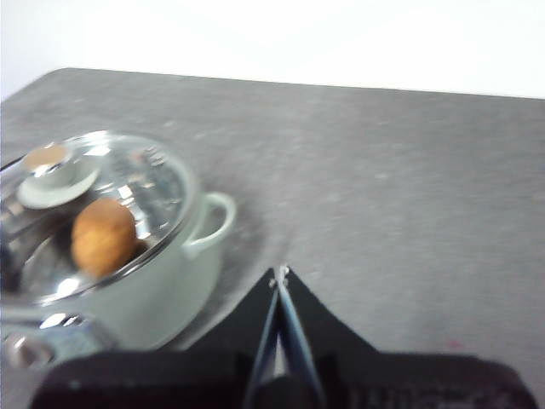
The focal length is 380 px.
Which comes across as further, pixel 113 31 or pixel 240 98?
pixel 113 31

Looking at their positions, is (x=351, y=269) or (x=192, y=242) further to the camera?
(x=351, y=269)

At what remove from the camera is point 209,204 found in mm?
391

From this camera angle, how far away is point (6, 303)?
298mm

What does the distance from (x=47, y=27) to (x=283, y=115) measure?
0.63m

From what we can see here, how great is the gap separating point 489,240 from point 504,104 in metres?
0.35

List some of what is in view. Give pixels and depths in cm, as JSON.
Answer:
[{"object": "orange-brown potato", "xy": [103, 236], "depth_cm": 38.6}, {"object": "pot", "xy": [163, 290], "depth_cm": 34.6}]

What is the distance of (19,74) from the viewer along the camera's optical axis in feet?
3.37

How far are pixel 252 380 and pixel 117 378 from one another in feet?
0.10

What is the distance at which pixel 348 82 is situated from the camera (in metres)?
0.79

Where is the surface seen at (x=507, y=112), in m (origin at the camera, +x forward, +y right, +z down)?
(0.672, 0.398, -0.158)

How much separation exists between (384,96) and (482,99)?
175 mm

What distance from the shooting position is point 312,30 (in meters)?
0.74

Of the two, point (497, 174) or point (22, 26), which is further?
point (22, 26)

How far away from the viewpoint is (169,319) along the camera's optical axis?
14.54 inches

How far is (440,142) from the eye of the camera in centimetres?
62.4

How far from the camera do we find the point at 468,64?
700mm

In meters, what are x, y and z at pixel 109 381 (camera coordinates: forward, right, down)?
(0.052, -0.023, 0.024)
